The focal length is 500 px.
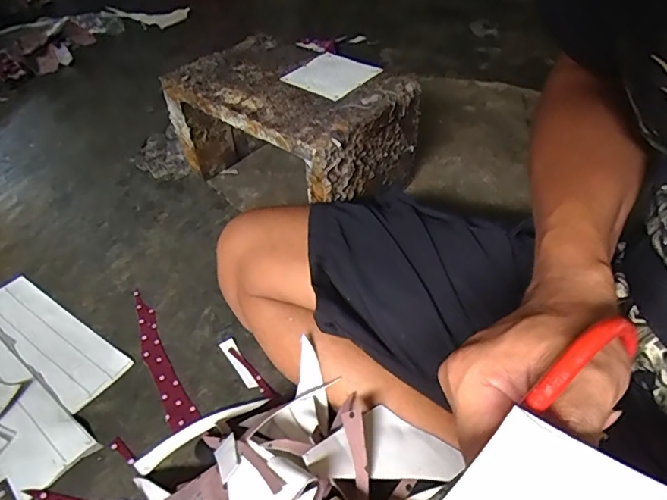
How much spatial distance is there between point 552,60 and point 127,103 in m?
0.885

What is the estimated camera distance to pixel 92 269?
26.95 inches

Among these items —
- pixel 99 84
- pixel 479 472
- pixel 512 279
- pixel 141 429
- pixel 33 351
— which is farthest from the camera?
pixel 99 84

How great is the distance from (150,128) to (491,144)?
2.190ft

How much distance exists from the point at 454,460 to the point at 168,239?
49.9cm

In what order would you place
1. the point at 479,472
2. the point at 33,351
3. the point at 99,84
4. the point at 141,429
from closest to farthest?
the point at 479,472
the point at 141,429
the point at 33,351
the point at 99,84

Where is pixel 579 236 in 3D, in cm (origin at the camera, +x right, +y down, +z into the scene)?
(14.2, -0.8, 28.6)

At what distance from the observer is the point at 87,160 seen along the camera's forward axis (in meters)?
0.889

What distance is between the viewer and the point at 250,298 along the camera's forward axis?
1.628 feet

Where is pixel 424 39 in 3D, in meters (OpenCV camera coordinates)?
(0.219, -0.506, 1.192)

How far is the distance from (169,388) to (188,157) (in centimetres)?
38.4

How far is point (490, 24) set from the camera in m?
1.257

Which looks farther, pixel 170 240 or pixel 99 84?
pixel 99 84

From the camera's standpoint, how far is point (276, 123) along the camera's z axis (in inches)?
23.75

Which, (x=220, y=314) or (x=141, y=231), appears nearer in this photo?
(x=220, y=314)

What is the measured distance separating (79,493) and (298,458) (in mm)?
254

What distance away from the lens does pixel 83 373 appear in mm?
558

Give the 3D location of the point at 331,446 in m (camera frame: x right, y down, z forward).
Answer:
(-0.001, 0.153, 0.384)

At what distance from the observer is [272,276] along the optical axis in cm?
47.8

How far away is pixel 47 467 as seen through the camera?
0.486m

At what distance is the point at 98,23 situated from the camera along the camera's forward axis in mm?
1321

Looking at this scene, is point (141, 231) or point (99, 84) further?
point (99, 84)

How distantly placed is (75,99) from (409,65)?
726 millimetres
